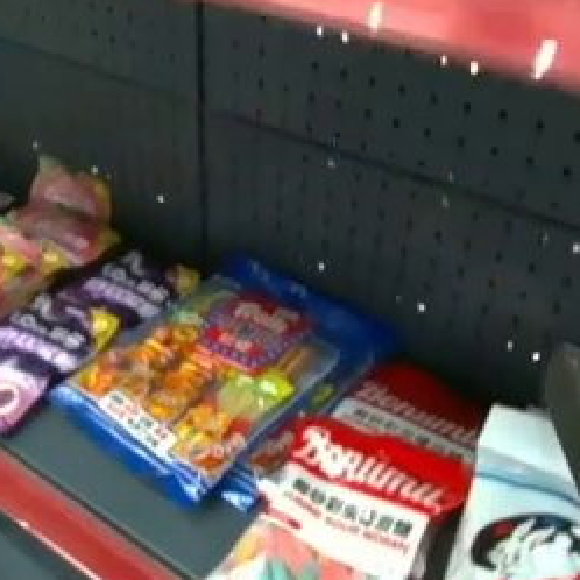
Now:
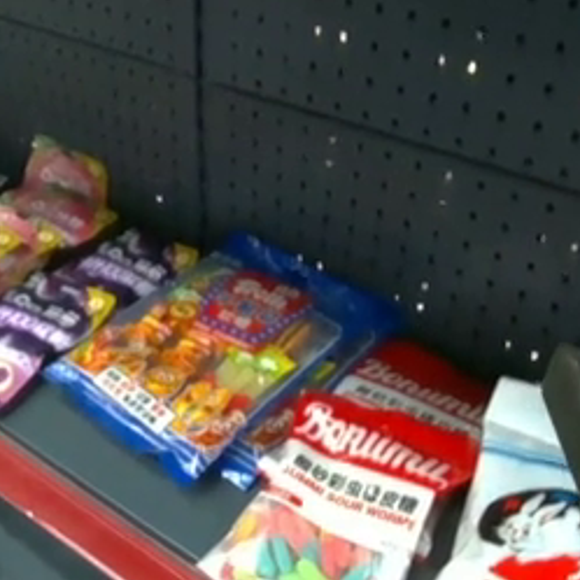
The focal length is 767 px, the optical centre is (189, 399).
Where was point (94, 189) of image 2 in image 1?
[98, 210]
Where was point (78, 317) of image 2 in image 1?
[82, 339]
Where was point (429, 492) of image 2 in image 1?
[423, 517]
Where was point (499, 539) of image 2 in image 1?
[490, 563]
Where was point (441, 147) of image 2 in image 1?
[436, 178]
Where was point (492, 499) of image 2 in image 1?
[484, 524]
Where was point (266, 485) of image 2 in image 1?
[266, 508]
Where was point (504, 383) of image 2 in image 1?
[496, 409]
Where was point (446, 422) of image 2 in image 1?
[440, 446]
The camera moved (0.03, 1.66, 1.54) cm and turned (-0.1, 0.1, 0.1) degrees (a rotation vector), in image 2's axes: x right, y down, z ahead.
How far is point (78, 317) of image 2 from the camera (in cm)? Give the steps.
Same point in image 1: (82, 339)
Lens distortion: small
Without the rotation = (82, 339) rotated by (0.1, -0.1, -0.1) degrees = (81, 338)
Parallax in y = 338 - 317 = 21 px
Pixels from centre = 338 - 399 = -61 px
Depth = (focal length * move down - pixels from centre * move ahead) / parallax = (767 * 1.66 - (-61) * 1.54) / 21 = (1273.22 - (-93.94)) / 21 = 1367.16 / 21 = 65.1 cm
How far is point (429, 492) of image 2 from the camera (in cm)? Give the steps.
Same point in image 1: (423, 517)
Lens distortion: small
Without the rotation = (423, 517) rotated by (0.1, -0.1, -0.1) degrees = (422, 515)
Parallax in y = 515 - 492 = 23 px
Pixels from centre = 515 - 399 = 116 px
Depth = (focal length * move down - pixels from centre * move ahead) / parallax = (767 * 1.66 - 116 * 1.54) / 23 = (1273.22 - 178.64) / 23 = 1094.58 / 23 = 47.6 cm
